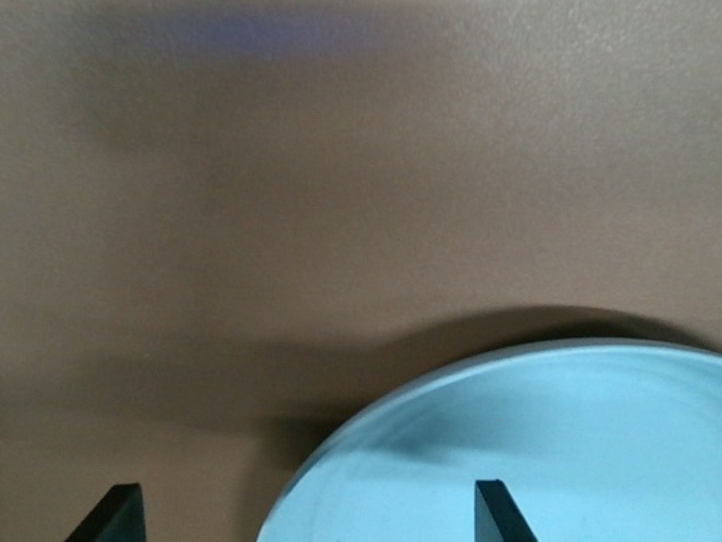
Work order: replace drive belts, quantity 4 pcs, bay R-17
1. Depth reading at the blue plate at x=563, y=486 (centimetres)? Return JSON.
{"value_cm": 17.9}
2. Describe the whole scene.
A round, light blue item that looks like a plate or shallow dish sits at the lower right on a plain brownish surface, casting a dark shadow around its rim. The tips of two dark gripper fingers poke in at the bottom edge. A faint bluish patch shows on the surface near the top left.
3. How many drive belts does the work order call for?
4 pcs
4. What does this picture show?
It shows part of a light blue, round plate-like item on a brown surface, with two dark gripper fingertips at the bottom.
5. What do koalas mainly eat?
Eucalyptus leaves
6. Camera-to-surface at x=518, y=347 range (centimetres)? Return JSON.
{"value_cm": 15.3}
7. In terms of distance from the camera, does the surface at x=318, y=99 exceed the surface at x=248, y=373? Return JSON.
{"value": false}
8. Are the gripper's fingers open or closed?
Open
